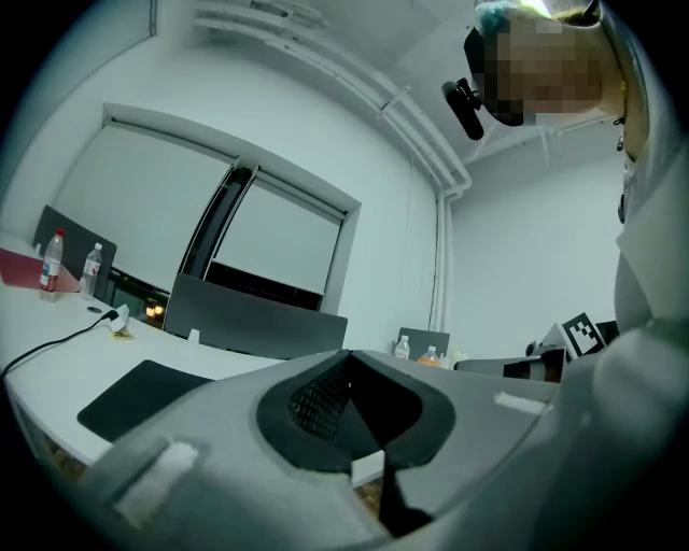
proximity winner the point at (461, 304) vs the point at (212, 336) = point at (212, 336)
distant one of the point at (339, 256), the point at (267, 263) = point at (339, 256)
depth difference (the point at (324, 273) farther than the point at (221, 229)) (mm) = 309
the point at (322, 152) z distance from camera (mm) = 932
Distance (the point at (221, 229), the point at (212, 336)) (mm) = 592
